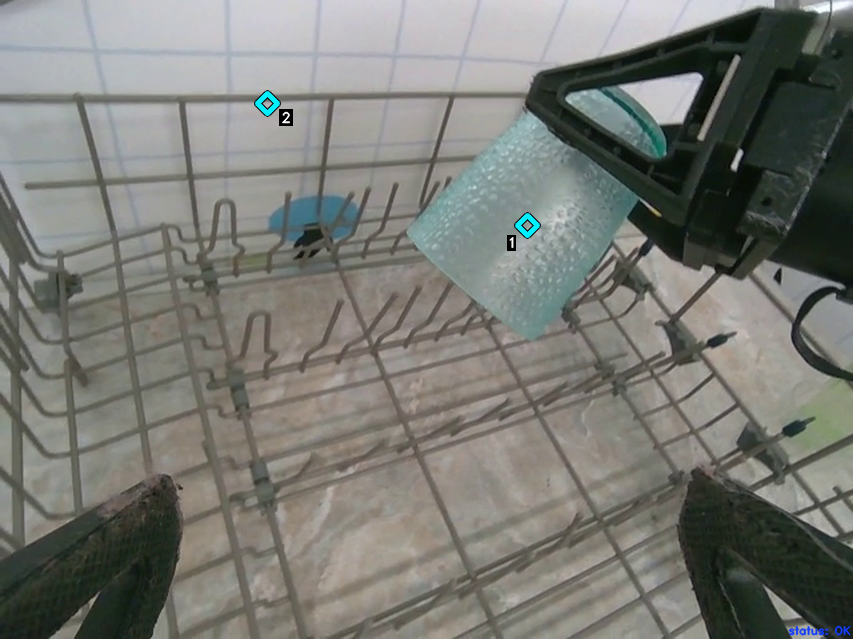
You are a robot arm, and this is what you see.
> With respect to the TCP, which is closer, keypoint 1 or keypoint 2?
keypoint 1
